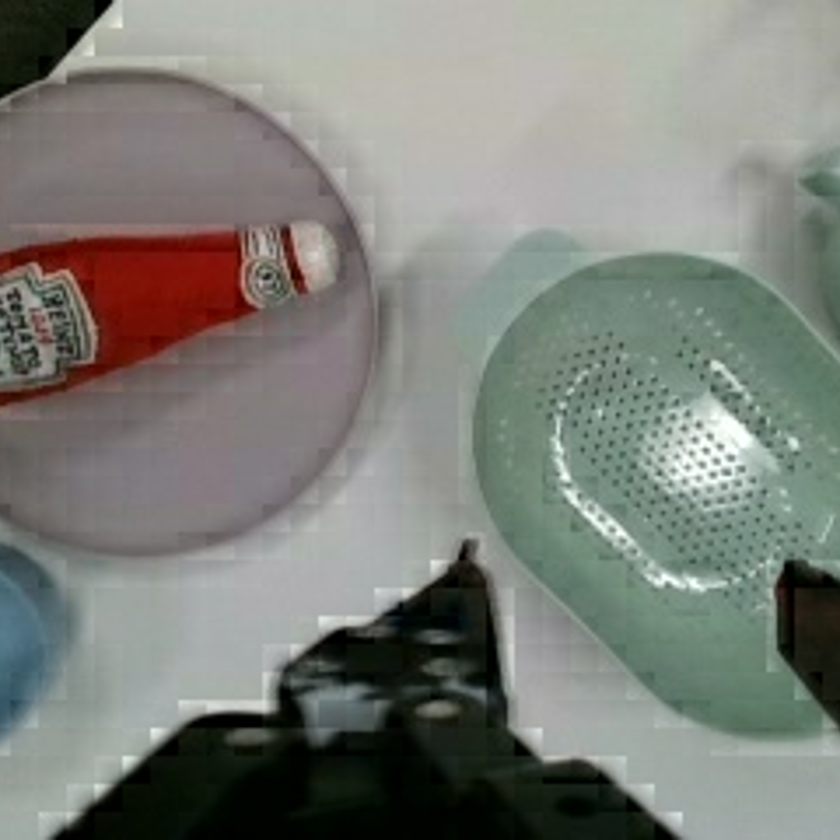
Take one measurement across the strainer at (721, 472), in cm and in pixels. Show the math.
Actual span ≈ 17.9 cm
Edges: (578, 616), (835, 359)
Span in the image = √((835 - 578)² + (616 - 359)²) = 363 px
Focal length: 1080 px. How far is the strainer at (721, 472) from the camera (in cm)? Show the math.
Distance from the camera = focal length × actual span / span in the image = 1080 × 17.9 / 363 = 53.3 cm
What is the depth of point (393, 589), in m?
0.58
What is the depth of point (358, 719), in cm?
11.2
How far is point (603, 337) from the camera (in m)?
0.55
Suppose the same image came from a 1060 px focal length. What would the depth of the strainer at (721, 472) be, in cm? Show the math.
Distance from the camera = focal length × actual span / span in the image = 1060 × 17.9 / 363 = 52.3 cm
